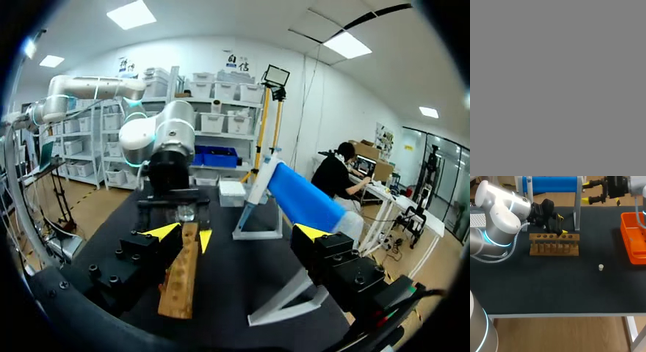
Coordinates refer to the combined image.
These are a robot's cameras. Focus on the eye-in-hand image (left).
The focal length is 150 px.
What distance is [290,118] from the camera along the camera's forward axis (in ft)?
7.83

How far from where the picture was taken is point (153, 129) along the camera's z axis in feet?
1.11

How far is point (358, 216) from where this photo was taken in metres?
0.12

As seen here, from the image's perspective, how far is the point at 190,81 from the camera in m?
2.02

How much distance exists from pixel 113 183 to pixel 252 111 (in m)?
2.45

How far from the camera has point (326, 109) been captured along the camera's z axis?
2417mm

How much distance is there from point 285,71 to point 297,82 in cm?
97.1

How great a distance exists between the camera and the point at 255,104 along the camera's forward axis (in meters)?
1.78

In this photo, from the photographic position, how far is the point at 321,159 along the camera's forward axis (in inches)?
82.42

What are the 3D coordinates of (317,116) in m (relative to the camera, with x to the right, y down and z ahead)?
(1.452, -0.997, 2.444)

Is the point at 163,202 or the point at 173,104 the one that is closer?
the point at 163,202

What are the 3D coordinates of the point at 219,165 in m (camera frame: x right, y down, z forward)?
(-0.233, -0.076, 1.905)

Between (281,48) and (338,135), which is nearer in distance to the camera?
(281,48)

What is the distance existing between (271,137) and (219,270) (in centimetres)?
230.5

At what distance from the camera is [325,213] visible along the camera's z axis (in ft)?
0.55

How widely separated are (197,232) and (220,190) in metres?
0.30
